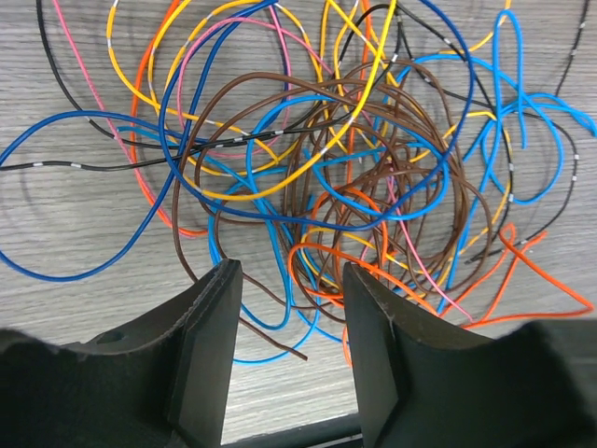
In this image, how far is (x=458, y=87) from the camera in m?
0.183

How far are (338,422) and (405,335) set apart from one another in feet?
0.724

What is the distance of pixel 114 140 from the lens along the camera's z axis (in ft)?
0.485

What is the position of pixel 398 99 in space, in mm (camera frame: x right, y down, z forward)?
(45, -57, 165)

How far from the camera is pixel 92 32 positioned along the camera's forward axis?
0.133m

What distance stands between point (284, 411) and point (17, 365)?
0.220 metres

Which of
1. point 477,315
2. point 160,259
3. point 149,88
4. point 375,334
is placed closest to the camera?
point 375,334

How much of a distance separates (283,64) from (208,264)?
0.321 feet

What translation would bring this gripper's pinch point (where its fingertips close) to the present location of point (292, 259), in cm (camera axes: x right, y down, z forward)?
(0.0, -0.2, 3.2)

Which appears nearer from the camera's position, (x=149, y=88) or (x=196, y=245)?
(x=149, y=88)

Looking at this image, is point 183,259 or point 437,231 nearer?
point 183,259

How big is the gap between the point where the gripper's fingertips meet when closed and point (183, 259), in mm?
48

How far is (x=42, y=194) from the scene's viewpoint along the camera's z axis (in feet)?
0.483

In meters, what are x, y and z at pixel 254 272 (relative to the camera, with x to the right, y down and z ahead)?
(-0.023, 0.023, 0.187)

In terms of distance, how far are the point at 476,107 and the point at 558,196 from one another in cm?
9.3

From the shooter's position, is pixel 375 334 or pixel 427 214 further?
pixel 427 214

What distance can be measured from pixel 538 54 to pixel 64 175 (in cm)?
23.5

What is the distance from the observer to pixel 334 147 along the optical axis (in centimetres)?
17.4

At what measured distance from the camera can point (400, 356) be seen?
0.069 m

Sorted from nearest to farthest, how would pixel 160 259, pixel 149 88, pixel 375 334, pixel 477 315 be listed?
1. pixel 375 334
2. pixel 149 88
3. pixel 160 259
4. pixel 477 315

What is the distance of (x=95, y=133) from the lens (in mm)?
145

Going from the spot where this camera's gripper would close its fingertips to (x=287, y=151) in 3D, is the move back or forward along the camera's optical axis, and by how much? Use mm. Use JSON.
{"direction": "forward", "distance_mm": 19}

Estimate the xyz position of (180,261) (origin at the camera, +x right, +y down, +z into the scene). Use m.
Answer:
(-0.057, 0.017, 0.174)

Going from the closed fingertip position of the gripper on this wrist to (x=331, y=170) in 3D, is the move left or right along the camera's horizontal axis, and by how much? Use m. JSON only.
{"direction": "right", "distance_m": 0.019}

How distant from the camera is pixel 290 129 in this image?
0.513 feet

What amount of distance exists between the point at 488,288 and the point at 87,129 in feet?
0.801

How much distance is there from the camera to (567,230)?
24.3 cm
